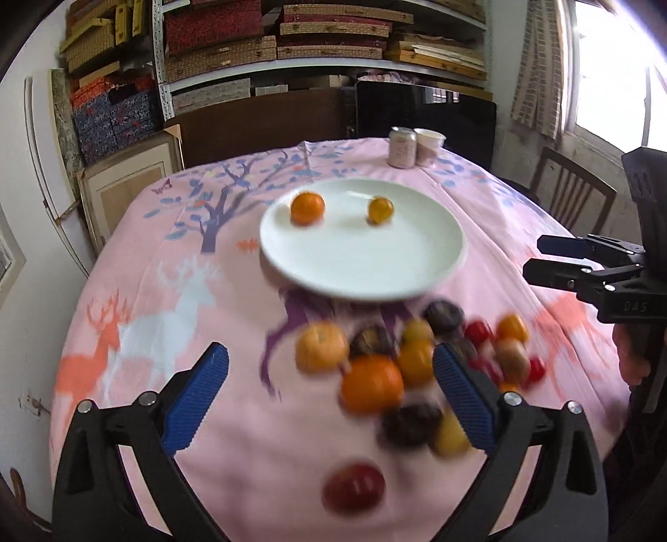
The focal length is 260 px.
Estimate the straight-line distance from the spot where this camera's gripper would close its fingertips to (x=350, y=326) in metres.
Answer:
0.113

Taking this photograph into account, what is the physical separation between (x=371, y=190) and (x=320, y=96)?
975mm

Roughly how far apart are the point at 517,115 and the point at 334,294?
1702 mm

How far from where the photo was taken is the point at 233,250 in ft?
1.068

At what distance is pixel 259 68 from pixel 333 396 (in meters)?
1.300

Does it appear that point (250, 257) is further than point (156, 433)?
Yes

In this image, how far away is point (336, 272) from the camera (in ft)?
0.932

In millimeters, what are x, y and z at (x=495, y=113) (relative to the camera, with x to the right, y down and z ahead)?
(1051, -1025, 1138)

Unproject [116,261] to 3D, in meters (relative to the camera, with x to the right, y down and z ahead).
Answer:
(-0.350, -0.022, 0.312)

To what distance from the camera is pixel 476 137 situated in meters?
1.234

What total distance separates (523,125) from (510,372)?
5.619 ft

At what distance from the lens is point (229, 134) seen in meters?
1.021

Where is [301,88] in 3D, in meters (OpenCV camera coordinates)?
(-0.146, -0.963, 1.066)

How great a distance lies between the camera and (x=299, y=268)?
0.923 ft

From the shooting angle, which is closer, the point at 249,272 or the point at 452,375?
the point at 452,375

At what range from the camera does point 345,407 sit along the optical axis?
18.2cm

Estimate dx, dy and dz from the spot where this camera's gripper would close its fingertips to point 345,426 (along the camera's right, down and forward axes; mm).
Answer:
(12, 80, 40)

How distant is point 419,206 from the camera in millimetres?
360

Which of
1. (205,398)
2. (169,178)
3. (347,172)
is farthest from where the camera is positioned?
(169,178)

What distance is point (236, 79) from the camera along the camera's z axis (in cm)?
93.1

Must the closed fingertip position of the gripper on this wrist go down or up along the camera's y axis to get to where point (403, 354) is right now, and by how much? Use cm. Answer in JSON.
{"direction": "down", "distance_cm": 2.7}

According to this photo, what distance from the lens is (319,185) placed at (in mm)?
388

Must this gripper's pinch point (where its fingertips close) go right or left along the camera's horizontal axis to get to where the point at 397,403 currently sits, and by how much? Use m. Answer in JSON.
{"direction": "right", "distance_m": 0.048}

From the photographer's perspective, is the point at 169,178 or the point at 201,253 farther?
the point at 169,178

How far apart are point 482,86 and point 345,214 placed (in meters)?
1.698

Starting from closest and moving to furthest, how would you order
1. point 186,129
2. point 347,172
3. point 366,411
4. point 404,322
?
point 366,411 < point 404,322 < point 347,172 < point 186,129

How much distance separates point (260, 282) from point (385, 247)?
0.158 m
